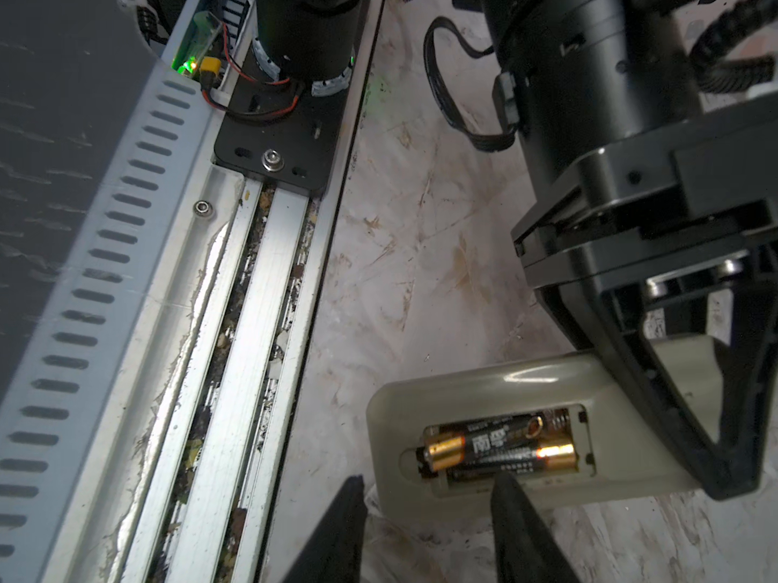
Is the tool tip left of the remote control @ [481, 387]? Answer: yes
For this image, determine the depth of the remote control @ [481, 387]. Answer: 12.6 cm
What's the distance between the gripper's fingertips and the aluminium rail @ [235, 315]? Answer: 17.4 cm
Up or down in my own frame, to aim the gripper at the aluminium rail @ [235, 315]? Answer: down
